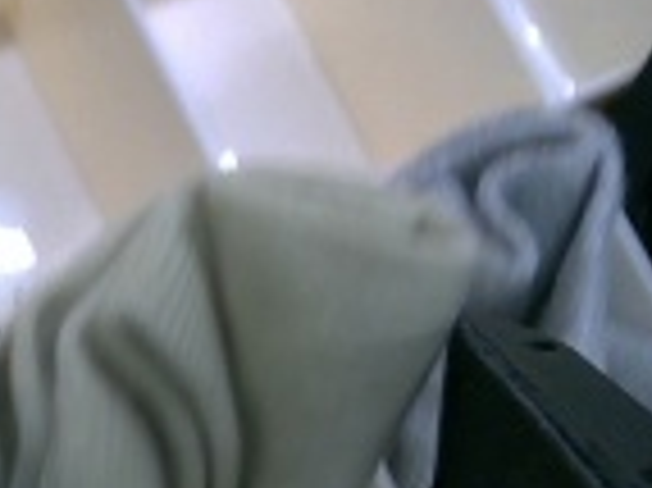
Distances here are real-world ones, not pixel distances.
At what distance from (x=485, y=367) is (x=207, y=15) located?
0.124m

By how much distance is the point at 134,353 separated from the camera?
0.093 meters

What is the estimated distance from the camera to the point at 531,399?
8.6 centimetres

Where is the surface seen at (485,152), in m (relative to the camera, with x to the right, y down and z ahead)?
(0.020, -0.012, 0.141)

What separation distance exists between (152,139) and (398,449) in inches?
2.31

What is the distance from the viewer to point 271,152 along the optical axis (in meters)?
0.194

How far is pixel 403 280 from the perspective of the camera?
3.71 inches

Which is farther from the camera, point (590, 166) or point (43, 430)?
point (590, 166)

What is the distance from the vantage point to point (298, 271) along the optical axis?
94 millimetres

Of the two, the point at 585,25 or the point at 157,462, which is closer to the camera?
the point at 157,462

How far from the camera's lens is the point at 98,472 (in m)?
0.091

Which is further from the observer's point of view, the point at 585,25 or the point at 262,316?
the point at 585,25

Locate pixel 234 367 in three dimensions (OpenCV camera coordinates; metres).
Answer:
(-0.009, 0.012, 0.096)

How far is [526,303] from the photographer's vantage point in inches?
5.27

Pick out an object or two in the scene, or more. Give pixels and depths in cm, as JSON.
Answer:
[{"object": "pale sock", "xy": [216, 467], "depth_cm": 9.4}]

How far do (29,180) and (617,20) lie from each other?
12.3cm

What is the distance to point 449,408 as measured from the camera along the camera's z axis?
0.100m

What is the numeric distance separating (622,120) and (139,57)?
0.079m
